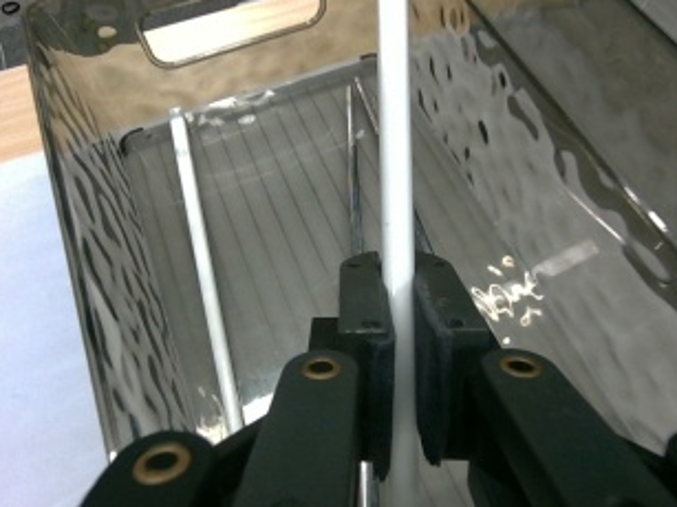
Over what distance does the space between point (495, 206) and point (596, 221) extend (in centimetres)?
5.8

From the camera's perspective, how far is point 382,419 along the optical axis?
78 mm

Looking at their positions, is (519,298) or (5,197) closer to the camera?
(519,298)

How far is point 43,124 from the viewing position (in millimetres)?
147

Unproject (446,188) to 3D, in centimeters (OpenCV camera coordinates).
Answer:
(5.1, -3.0, 22.3)

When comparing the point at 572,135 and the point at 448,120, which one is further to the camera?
the point at 448,120

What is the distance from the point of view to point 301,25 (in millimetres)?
237

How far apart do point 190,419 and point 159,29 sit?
0.165 metres

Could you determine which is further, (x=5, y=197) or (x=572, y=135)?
(x=5, y=197)

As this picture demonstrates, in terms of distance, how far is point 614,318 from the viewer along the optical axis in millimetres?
160

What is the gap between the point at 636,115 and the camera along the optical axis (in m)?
0.184

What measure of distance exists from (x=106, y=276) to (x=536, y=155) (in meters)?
0.150

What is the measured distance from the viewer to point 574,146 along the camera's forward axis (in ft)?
0.499

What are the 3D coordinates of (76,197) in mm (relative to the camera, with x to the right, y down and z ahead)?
(-80, -17, 149)

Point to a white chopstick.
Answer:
(393, 159)

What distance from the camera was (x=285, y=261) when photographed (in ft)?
0.687

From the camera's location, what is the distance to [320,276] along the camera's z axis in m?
0.206

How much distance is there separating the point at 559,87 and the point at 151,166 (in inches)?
7.78
